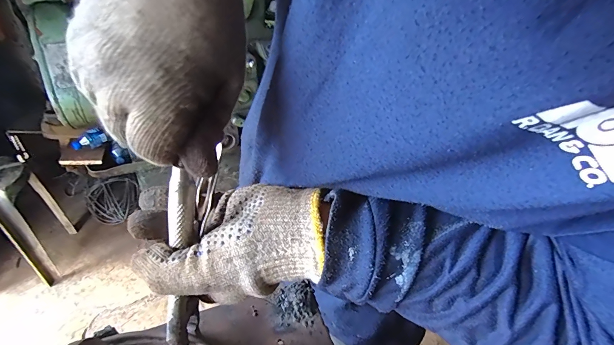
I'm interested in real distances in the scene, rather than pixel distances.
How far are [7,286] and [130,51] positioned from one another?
1631mm

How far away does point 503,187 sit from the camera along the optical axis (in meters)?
0.154

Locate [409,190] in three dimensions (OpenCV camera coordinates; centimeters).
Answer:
(6.3, 1.1, 19.2)

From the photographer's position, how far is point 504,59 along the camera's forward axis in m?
0.115

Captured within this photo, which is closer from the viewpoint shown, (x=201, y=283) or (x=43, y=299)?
(x=201, y=283)

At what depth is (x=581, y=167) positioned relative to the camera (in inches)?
5.17

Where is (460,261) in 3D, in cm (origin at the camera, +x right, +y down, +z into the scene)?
(10.1, 5.9, 20.7)

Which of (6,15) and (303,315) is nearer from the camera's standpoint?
(303,315)

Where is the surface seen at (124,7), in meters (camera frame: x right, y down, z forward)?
(-0.088, -0.080, 0.151)

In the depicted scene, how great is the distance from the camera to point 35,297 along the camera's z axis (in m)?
1.212

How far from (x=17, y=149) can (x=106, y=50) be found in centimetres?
206.5

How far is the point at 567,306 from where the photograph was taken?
0.628ft

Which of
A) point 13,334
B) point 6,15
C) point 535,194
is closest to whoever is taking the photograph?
point 535,194

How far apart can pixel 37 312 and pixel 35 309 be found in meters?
0.021

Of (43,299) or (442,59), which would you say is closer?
(442,59)

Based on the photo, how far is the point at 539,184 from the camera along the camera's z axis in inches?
5.63

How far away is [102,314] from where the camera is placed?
1165 mm

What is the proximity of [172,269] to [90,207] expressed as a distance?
1.680 meters

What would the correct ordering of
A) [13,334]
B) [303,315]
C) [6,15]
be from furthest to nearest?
[6,15], [13,334], [303,315]

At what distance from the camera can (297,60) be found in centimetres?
17.5

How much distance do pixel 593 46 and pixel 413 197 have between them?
110mm

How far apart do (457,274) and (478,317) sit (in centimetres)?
3.3

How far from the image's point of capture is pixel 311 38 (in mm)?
166
